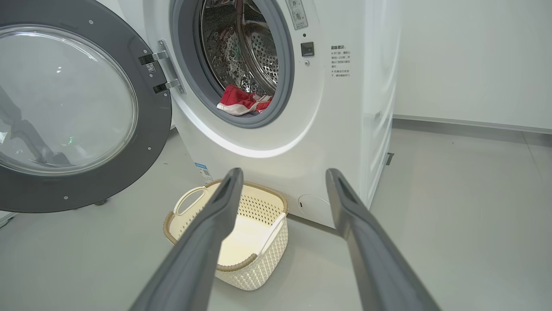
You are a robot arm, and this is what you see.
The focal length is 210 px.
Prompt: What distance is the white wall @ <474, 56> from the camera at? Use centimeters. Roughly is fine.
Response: 71 cm

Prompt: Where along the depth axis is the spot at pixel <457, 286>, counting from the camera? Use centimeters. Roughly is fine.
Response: 46 cm

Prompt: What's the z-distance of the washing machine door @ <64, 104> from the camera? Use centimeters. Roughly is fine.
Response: 42 cm

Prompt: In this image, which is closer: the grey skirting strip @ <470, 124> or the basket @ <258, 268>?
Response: the basket

